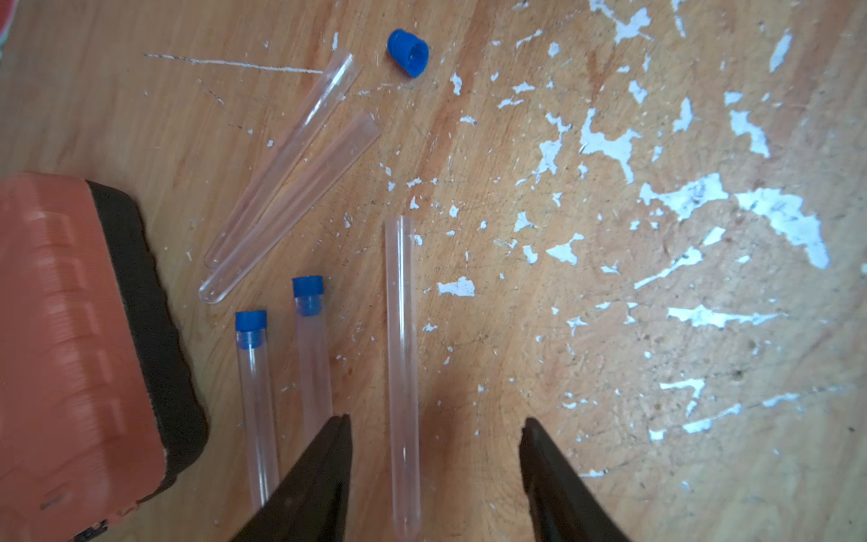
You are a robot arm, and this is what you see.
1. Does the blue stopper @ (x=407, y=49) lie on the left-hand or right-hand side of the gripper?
left
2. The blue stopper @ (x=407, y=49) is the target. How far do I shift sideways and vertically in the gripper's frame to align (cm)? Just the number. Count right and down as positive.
-1.6, -10.9
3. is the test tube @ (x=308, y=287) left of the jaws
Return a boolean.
True
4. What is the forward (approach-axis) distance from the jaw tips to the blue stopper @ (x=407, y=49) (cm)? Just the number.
12.4
